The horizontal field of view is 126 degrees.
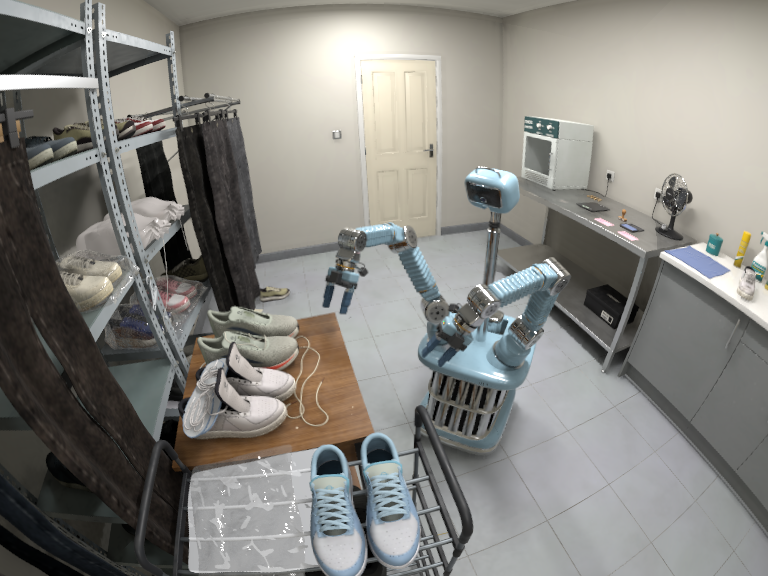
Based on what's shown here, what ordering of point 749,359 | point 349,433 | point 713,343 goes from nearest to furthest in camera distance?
point 349,433 < point 749,359 < point 713,343

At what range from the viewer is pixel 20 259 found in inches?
12.84

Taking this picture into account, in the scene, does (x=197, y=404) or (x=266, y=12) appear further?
(x=266, y=12)

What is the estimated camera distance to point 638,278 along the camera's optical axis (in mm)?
1592

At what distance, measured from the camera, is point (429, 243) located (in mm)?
3849

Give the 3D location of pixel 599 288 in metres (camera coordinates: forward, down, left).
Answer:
(2.257, 0.004, -1.601)

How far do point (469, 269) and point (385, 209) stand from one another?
1140 millimetres

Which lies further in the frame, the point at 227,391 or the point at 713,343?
the point at 713,343

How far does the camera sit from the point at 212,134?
1280 millimetres

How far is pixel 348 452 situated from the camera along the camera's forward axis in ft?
2.72

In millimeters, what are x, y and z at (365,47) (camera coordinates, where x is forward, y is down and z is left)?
(2817, -2321, 179)

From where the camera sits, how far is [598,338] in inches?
77.72

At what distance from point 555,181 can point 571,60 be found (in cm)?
119.4

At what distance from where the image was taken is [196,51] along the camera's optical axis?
2390 millimetres

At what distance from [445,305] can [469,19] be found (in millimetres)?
3311

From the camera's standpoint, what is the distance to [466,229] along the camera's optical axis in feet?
13.45

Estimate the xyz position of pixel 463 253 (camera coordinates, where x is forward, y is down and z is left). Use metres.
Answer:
(3.595, -0.363, -0.836)

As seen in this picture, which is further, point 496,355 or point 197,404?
point 496,355

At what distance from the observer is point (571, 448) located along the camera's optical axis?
1523 millimetres

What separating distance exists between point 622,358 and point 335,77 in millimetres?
3424

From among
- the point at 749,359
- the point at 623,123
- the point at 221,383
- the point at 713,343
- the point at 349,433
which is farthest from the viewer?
the point at 623,123

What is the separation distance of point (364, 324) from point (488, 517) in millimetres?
1635

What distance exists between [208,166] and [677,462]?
2.78 metres
